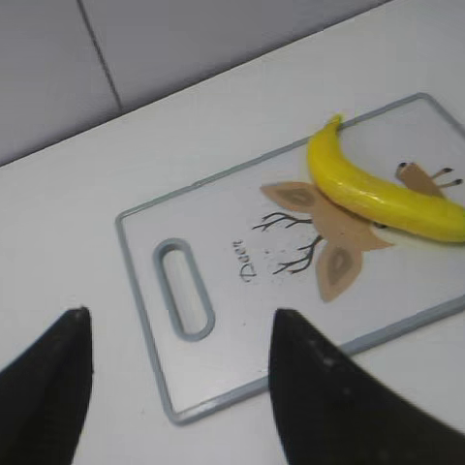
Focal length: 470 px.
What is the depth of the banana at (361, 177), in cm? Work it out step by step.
Physical size ≈ 16.1 cm
Edges: (310, 139), (450, 242)
Apparent size = √((450 - 310)² + (242 - 139)²) = 174 px
Depth = focal length × physical size / apparent size = 470 × 16.1 / 174 = 43.5 cm
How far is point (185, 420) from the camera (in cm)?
40.0
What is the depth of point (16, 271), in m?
0.53
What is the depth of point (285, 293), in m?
0.44
